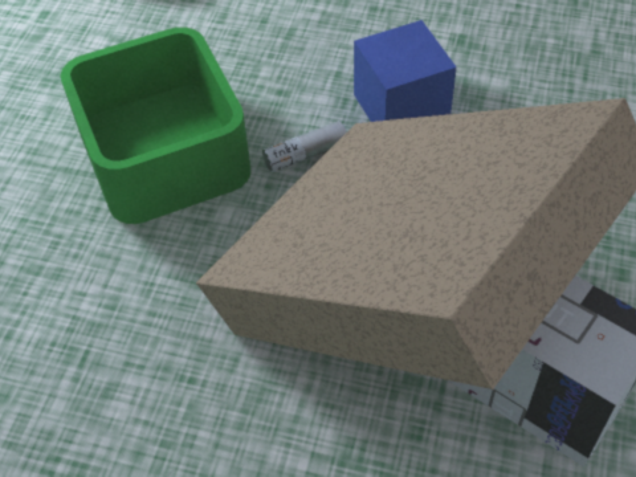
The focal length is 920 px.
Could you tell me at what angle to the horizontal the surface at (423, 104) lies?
90 deg
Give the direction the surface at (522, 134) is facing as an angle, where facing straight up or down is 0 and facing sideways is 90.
36 deg
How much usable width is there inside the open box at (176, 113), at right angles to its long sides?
3 inches
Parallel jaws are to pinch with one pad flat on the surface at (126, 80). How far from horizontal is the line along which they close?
0 deg
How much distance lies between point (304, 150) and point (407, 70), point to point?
3 inches
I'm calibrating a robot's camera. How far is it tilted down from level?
54 deg
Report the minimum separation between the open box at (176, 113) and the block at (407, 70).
3 inches
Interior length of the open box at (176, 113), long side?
3 inches
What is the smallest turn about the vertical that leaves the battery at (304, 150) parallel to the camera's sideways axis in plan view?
26 deg
